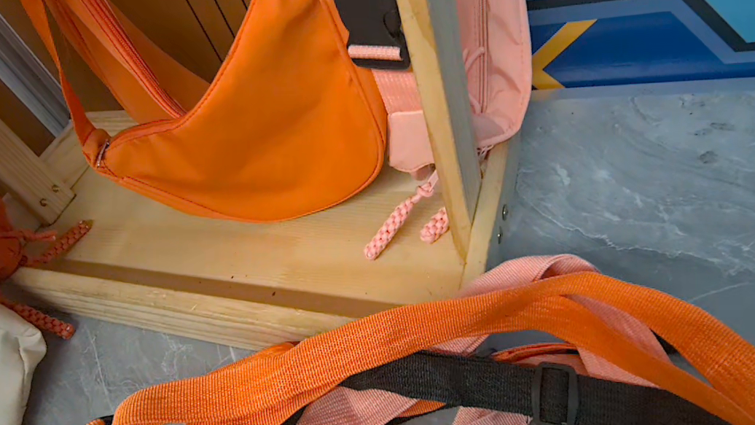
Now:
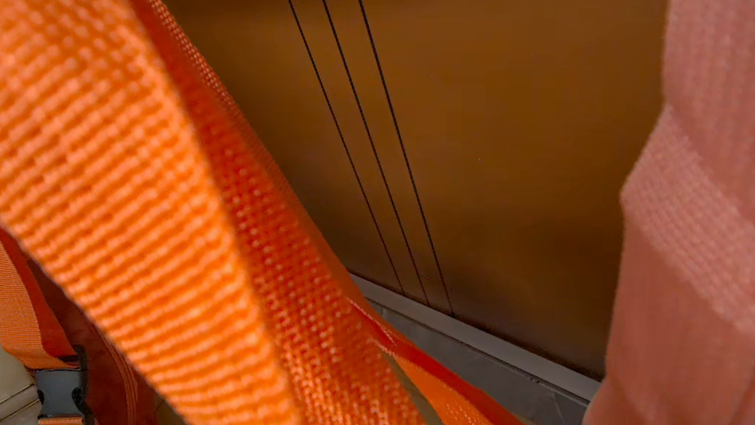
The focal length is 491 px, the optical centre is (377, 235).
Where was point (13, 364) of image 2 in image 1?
out of view
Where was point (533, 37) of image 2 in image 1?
out of view
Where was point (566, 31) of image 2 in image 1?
out of view
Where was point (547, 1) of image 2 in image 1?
out of view
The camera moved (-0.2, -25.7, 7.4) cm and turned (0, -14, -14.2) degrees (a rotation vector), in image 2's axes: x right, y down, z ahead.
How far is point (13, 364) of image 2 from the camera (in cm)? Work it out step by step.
Match in image 1: out of view, so can't triangulate
Estimated depth ≈ 39.1 cm
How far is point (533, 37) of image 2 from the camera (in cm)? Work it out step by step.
Match in image 1: out of view, so can't triangulate
Estimated depth ≈ 28.4 cm
